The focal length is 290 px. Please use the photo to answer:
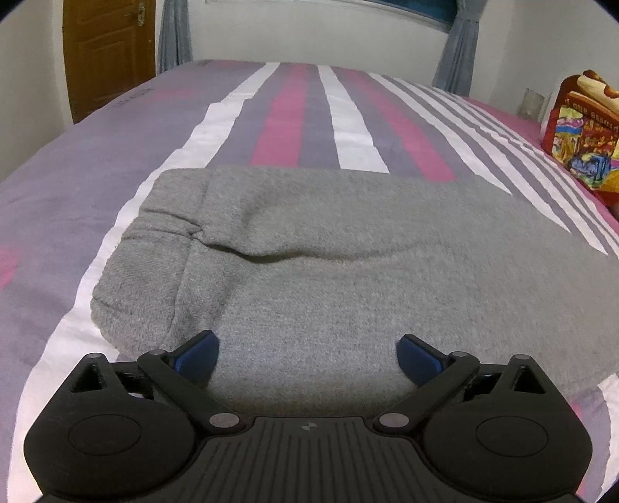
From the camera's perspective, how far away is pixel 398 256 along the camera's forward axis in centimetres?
18.3

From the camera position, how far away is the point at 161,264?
141mm

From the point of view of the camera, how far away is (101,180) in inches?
9.37

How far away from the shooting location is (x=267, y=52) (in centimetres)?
141.8

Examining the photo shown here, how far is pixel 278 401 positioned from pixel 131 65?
7.140 feet

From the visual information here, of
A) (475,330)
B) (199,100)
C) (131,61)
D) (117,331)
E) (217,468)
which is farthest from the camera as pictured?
(131,61)

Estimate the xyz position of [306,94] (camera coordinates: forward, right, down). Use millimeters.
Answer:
(509, -6, -349)

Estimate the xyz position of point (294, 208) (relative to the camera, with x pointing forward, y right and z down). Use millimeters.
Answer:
(198, -11, -41)

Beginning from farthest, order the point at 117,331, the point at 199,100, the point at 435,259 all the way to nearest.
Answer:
1. the point at 199,100
2. the point at 435,259
3. the point at 117,331

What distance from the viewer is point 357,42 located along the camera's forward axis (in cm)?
140.3

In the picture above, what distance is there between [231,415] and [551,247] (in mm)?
348

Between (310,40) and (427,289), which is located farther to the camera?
(310,40)

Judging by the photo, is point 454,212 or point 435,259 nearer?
point 435,259

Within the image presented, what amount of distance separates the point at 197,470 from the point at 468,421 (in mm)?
60

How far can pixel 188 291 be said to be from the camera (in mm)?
134

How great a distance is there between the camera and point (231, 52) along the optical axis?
4.559 ft

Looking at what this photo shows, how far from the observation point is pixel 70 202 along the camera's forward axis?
211 millimetres

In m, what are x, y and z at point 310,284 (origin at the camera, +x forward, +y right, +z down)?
(0.158, 0.000, 0.009)

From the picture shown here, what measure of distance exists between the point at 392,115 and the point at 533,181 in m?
0.295

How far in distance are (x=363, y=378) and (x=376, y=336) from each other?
0.024 meters

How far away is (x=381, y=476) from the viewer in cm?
4.3

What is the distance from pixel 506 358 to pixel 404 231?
115mm

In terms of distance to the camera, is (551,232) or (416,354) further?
(551,232)
